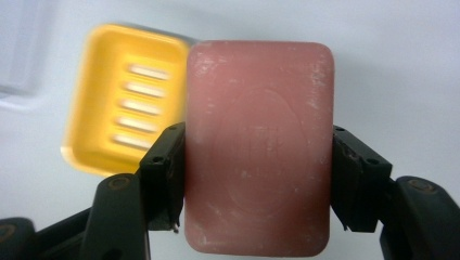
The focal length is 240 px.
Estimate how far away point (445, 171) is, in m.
0.232
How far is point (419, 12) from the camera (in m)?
0.226
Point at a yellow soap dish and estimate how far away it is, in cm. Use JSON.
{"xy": [128, 104], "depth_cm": 22.6}
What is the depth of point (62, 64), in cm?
23.7
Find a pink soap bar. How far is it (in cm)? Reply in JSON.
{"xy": [260, 82], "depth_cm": 7.0}
